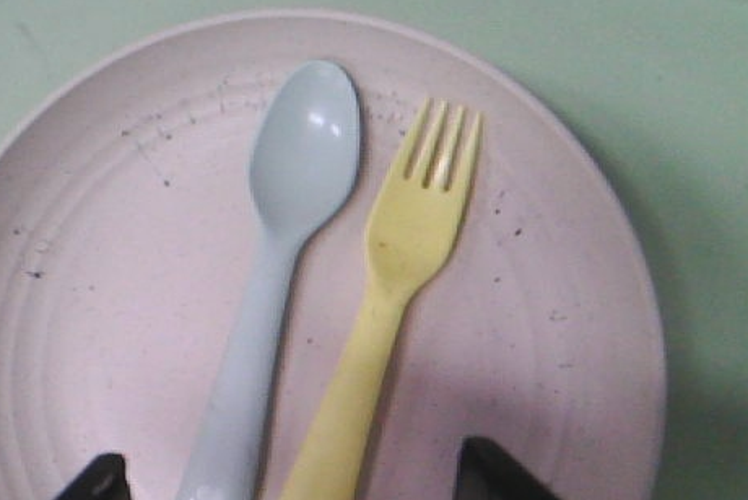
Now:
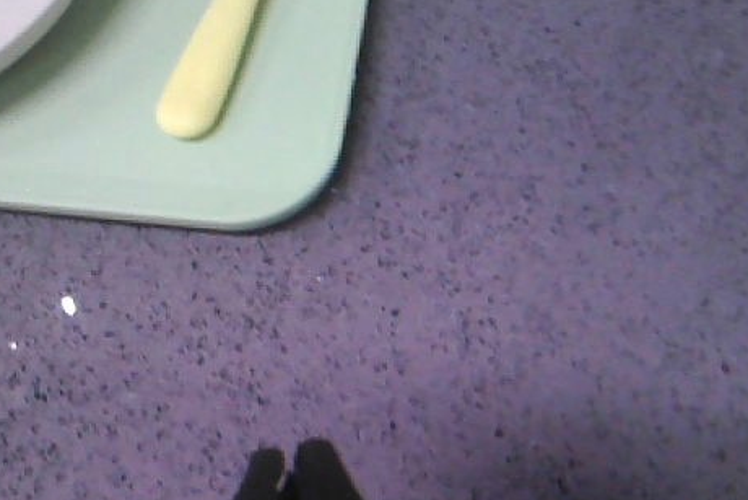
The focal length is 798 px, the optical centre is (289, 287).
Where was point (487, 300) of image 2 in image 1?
out of view
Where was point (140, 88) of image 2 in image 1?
out of view
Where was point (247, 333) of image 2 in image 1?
out of view
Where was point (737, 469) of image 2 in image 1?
out of view
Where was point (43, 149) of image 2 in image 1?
out of view
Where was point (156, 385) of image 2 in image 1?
out of view
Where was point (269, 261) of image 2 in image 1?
out of view
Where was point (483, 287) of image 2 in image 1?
out of view
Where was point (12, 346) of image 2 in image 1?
out of view
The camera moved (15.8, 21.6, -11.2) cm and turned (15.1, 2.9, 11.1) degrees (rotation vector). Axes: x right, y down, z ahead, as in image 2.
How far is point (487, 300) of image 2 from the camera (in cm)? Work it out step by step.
Match in image 1: out of view, so can't triangulate
Depth by eye ≈ 24.8 cm
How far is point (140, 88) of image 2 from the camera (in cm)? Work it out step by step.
Match in image 1: out of view, so can't triangulate
Depth by eye ≈ 29.6 cm
